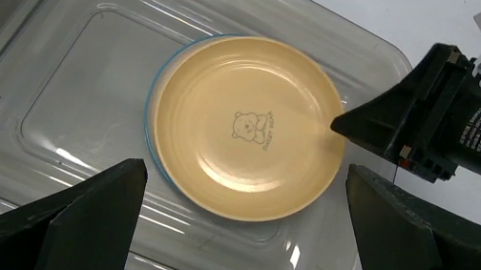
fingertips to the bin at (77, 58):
33 cm
